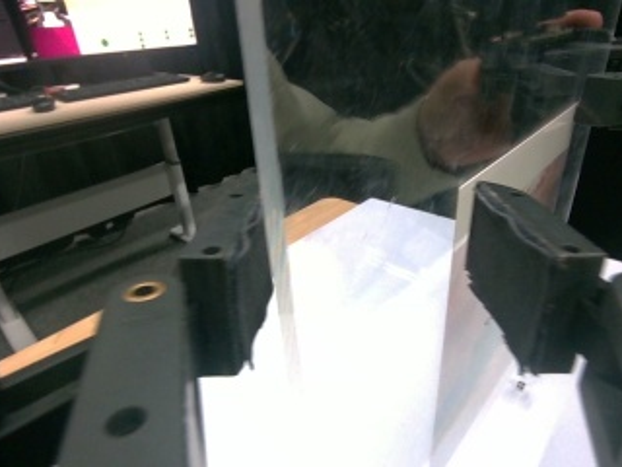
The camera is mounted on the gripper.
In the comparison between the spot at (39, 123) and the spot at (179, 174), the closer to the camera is the spot at (39, 123).
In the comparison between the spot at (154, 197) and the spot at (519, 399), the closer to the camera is the spot at (519, 399).
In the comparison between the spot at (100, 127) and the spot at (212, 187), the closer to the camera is the spot at (100, 127).
